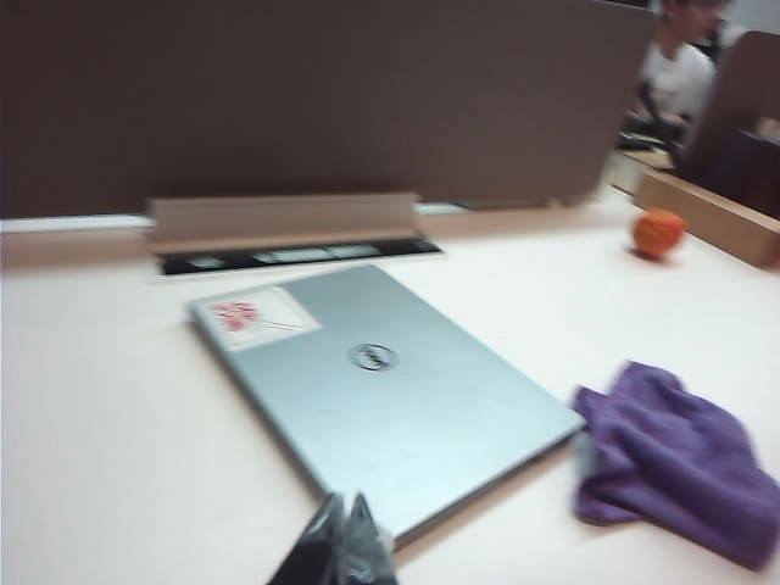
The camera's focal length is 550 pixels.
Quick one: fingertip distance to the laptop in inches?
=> 15.6 inches.
